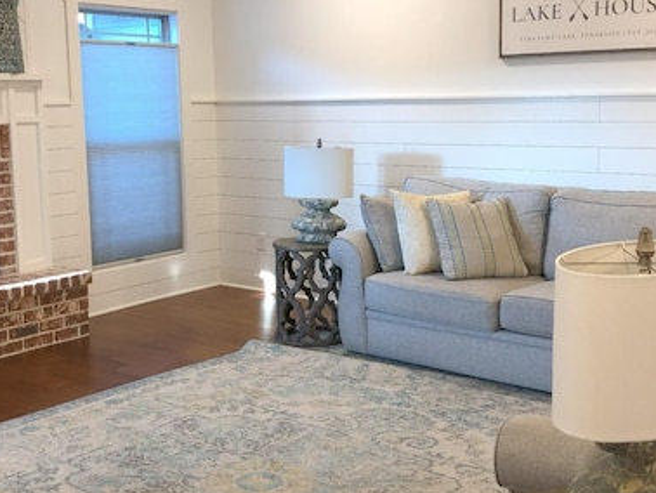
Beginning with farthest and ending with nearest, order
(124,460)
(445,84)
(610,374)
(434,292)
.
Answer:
(445,84)
(434,292)
(124,460)
(610,374)

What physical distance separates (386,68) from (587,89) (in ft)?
4.32

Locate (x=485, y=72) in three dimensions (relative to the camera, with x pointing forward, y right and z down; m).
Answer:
(5.36, 0.91, -1.02)

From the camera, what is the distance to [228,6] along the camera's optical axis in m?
6.46

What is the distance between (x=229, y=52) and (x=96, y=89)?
1110mm

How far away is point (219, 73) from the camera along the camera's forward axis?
6.61 metres

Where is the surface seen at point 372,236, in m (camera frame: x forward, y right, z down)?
(4.88, 0.23, -0.05)

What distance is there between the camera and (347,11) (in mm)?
5878

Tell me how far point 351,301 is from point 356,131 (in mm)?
1527

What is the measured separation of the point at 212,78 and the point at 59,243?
5.73 ft

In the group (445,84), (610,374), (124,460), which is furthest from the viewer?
(445,84)

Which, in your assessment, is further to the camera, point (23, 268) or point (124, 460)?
point (23, 268)

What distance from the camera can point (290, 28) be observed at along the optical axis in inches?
243

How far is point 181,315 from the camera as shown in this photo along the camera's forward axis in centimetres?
586

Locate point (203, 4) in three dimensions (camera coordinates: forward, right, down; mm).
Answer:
(6481, -883, -1720)

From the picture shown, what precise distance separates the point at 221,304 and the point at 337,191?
145 cm

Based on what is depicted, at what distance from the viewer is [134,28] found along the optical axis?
6.13 meters

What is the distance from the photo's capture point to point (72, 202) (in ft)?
18.8

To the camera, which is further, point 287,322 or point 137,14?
point 137,14

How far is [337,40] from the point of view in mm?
5964

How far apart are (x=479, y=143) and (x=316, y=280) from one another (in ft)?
4.87

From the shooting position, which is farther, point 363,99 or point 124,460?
point 363,99

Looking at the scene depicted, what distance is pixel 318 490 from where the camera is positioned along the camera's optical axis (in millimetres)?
3184
